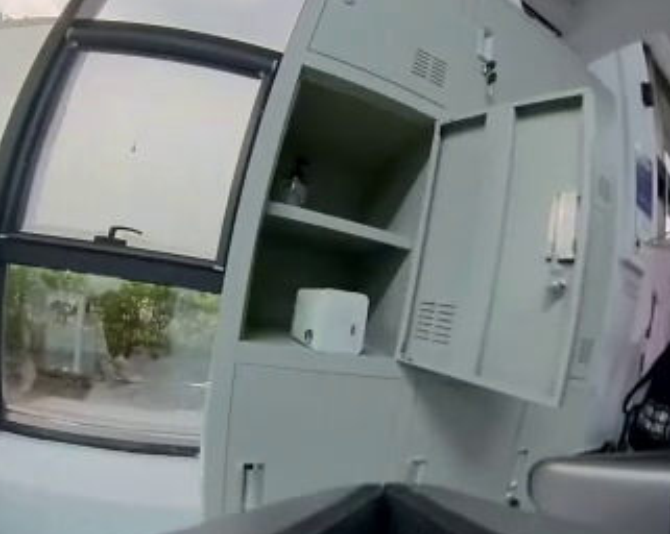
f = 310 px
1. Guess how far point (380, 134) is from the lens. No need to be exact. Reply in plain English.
It's about 24 inches away.
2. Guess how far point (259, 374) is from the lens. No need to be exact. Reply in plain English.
It's about 16 inches away.
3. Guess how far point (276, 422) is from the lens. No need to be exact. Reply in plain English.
It's about 16 inches away.
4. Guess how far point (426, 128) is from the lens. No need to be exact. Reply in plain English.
It's about 21 inches away.
